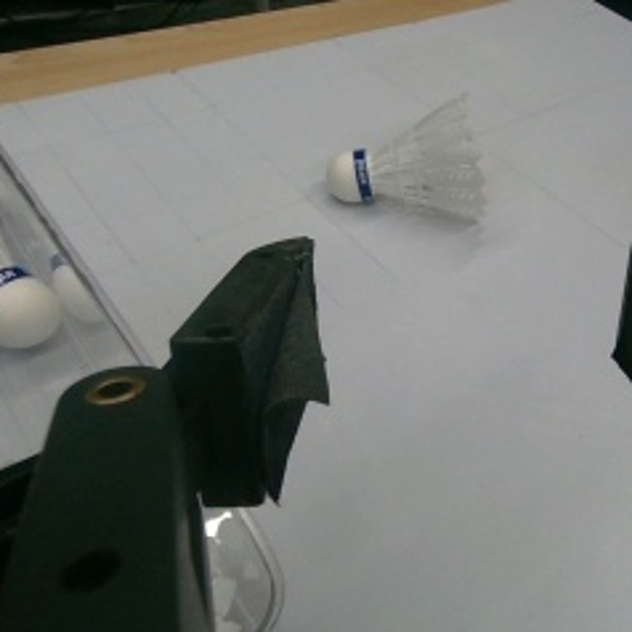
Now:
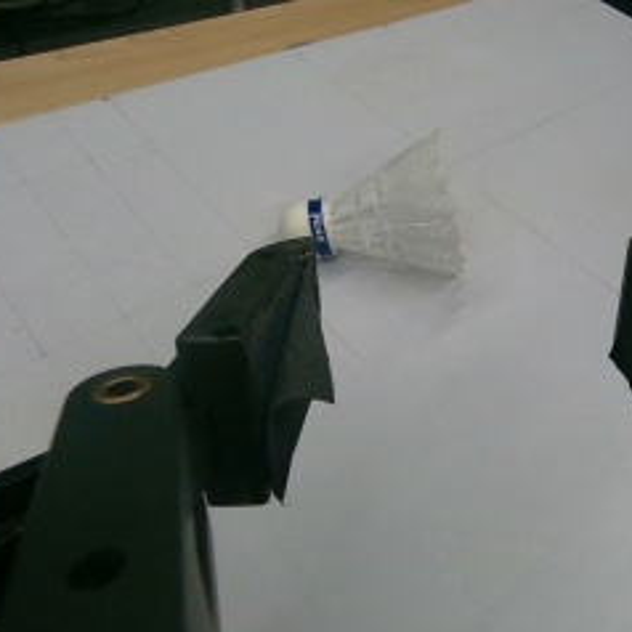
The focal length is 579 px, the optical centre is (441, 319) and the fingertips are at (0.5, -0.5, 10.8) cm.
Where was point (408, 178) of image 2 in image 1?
[440, 129]
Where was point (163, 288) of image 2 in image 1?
[228, 218]
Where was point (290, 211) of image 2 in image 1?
[337, 159]
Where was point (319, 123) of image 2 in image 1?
[358, 98]
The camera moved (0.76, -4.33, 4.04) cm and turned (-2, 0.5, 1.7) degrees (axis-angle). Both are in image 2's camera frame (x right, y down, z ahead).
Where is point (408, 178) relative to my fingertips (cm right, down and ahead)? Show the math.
Same point in image 1: (440, 129)
Lens distortion: small
Without the rotation = (440, 129) rotated by (2, -0.5, -1.7) degrees = (429, 107)
Disparity in y = 107 − 178 = -71 px
Pixels from centre = 107 − 319 = -212 px
Depth = (focal length × move down − pixels from centre × move ahead) ÷ disparity = (579 × (-4.33) − (-212) × 4.04) ÷ (-71) = (-2507.07 − (-856.48)) ÷ (-71) = -1650.59 ÷ (-71) = 23.2 cm
Right of the camera = (x − centre x) × depth ÷ focal length = (408 − 441) × 23.2 ÷ 579 = -1.3 cm
Down from the camera = (y − centre y) × depth ÷ focal length = (178 − 319) × 23.2 ÷ 579 = -5.6 cm
From the fingertips = (right, down, depth) − fingertips = (-1.3, -5.6, 23.2) − (0.5, -0.5, 10.8) = (-1.8, -5.1, 12.4) cm
Between the fingers? no
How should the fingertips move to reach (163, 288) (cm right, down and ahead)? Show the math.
Same point in image 1: (228, 218)
Lens distortion: small
Without the rotation = (228, 218) rotated by (2, -0.5, -1.7) degrees = (218, 203)
Disparity in y = 203 − 288 = -85 px
Pixels from centre = 203 − 319 = -116 px
Depth = (focal length × move down − pixels from centre × move ahead) ÷ disparity = (579 × (-4.33) − (-116) × 4.04) ÷ (-85) = (-2507.07 − (-468.64)) ÷ (-85) = -2038.43 ÷ (-85) = 24.0 cm
Right of the camera = (x − centre x) × depth ÷ focal length = (163 − 441) × 24.0 ÷ 579 = -11.5 cm
Down from the camera = (y − centre y) × depth ÷ focal length = (288 − 319) × 24.0 ÷ 579 = -1.3 cm
From the fingertips = (right, down, depth) − fingertips = (-11.5, -1.3, 24.0) − (0.5, -0.5, 10.8) = (-12.0, -0.8, 13.2) cm
Between the fingers? no
